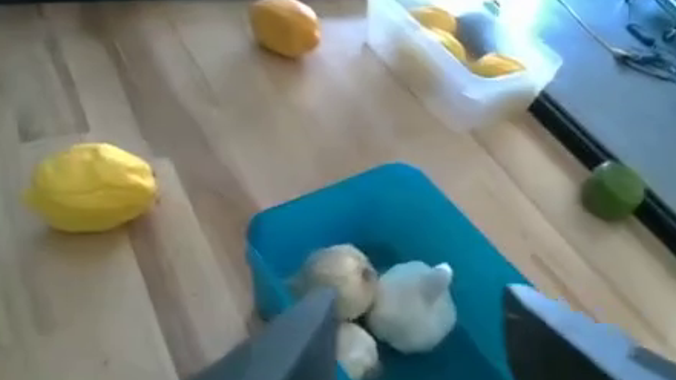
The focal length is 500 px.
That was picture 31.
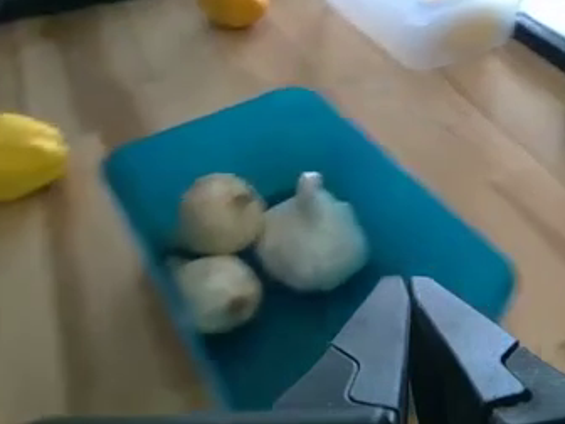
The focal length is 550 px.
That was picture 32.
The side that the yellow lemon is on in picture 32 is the left.
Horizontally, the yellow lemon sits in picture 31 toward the left.
